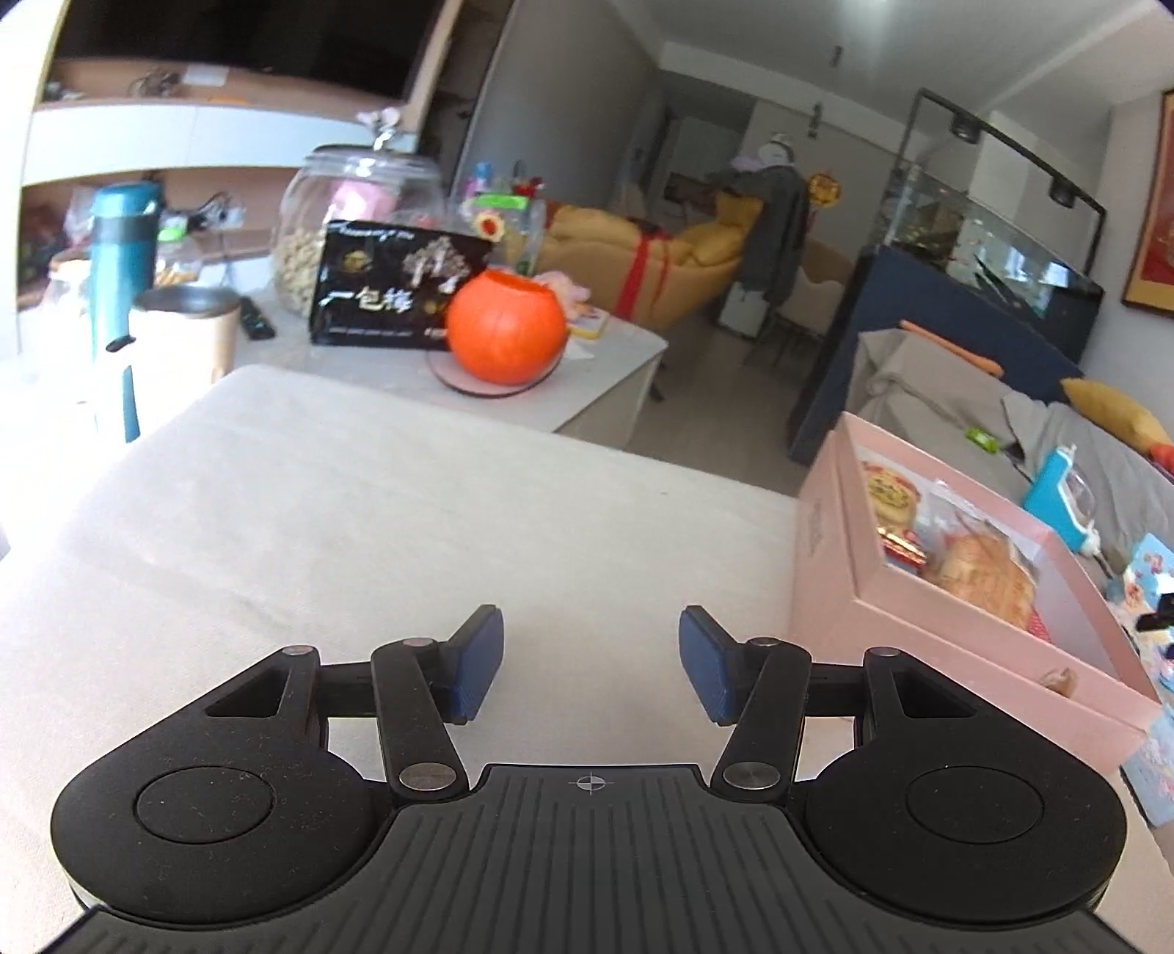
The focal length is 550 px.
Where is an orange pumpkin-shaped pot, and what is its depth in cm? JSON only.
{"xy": [507, 331], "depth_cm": 62.4}
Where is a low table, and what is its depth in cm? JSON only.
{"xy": [602, 382], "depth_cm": 83.2}
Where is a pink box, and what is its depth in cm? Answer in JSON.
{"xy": [866, 610], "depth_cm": 16.8}
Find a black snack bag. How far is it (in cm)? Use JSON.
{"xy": [389, 287], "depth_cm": 65.8}
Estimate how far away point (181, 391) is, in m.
0.311
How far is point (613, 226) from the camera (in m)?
1.719
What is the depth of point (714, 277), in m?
1.829
